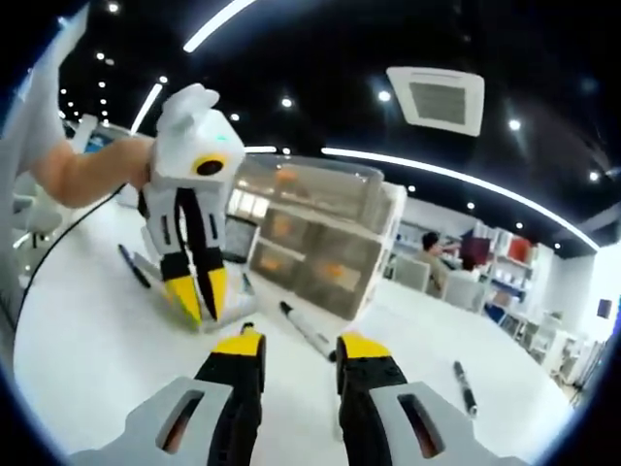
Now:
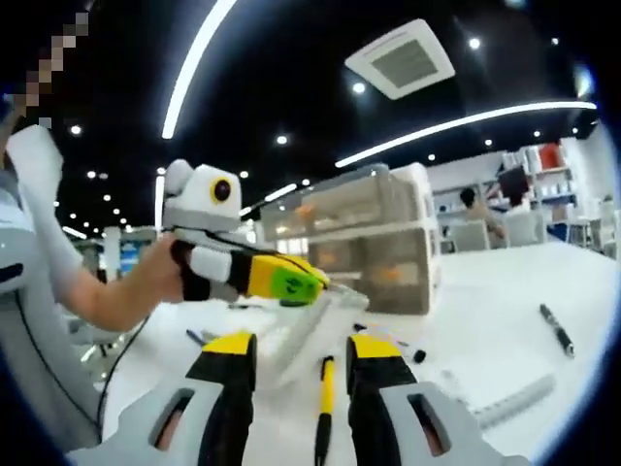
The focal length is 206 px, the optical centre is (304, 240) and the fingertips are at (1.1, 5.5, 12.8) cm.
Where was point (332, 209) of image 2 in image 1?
[310, 187]
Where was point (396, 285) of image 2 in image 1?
[333, 283]
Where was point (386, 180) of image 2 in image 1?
[376, 187]
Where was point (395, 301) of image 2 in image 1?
[327, 297]
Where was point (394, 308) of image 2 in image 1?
[323, 302]
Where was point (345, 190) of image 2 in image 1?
[333, 177]
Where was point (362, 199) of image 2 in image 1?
[344, 192]
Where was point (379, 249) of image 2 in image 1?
[333, 243]
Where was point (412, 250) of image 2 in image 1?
[362, 259]
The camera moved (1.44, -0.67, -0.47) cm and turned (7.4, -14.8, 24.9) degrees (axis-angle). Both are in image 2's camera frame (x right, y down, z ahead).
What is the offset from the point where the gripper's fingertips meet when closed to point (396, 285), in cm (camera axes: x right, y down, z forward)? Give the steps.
Same point in image 1: (333, 283)
Lens distortion: too large to triangulate
Depth ≈ 29.2 cm
Right of the camera ≈ 14.3 cm
Down from the camera ≈ 7.1 cm
Offset = (right, down, depth) - fingertips = (14.3, 7.1, 29.2) - (1.1, 5.5, 12.8) = (13.2, 1.6, 16.4) cm
If I closed now, would that point be between the fingertips? no
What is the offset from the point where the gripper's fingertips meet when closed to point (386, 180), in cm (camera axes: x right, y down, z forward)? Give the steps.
Same point in image 1: (376, 187)
Lens distortion: too large to triangulate
Depth ≈ 18.4 cm
Right of the camera ≈ 8.0 cm
Down from the camera ≈ -5.9 cm
Offset = (right, down, depth) - fingertips = (8.0, -5.9, 18.4) - (1.1, 5.5, 12.8) = (6.9, -11.4, 5.6) cm
If I closed now, would that point be between the fingertips? no
